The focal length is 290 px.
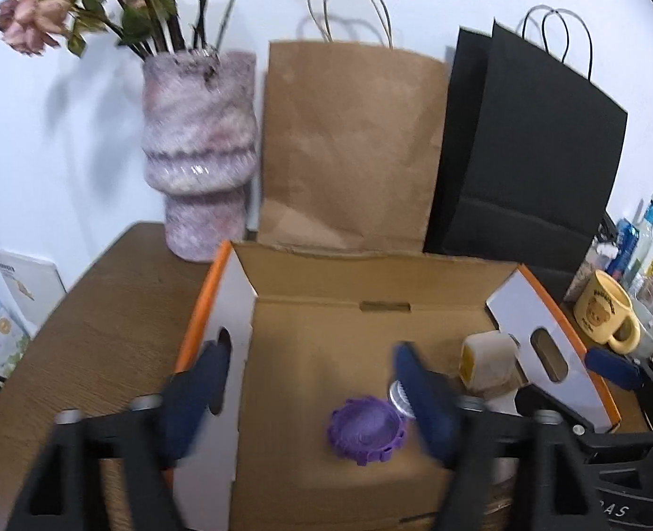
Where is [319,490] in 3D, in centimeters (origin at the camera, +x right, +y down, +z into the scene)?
(-0.2, 14.5, 14.7)

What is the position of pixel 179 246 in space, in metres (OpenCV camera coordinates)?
(-0.173, -0.022, 0.311)

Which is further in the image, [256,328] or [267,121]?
[267,121]

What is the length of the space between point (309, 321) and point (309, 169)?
0.164m

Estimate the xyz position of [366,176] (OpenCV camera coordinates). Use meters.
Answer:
(0.044, -0.096, 0.303)

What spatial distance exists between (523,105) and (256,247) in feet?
0.999

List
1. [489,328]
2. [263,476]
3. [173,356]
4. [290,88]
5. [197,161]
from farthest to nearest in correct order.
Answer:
[489,328], [290,88], [197,161], [173,356], [263,476]

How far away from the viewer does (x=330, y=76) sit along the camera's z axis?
0.258 m

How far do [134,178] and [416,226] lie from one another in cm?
41.5

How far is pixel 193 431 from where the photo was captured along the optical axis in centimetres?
7.0

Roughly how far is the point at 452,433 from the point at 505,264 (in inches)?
11.04

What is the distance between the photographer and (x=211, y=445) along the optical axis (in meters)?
0.134

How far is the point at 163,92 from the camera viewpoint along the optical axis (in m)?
0.197

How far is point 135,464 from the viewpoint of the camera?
1.70 inches

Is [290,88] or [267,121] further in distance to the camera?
[267,121]

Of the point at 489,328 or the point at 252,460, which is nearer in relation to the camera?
the point at 252,460

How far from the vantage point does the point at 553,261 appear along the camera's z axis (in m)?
0.304

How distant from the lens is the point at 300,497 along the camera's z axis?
5.55 inches

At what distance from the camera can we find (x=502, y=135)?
0.231m

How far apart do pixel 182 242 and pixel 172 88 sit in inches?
6.88

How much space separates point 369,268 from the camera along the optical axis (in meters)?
0.274

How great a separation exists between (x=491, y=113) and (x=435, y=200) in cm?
12.5

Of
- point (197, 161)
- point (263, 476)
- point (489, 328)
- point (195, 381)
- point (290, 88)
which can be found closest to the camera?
point (195, 381)
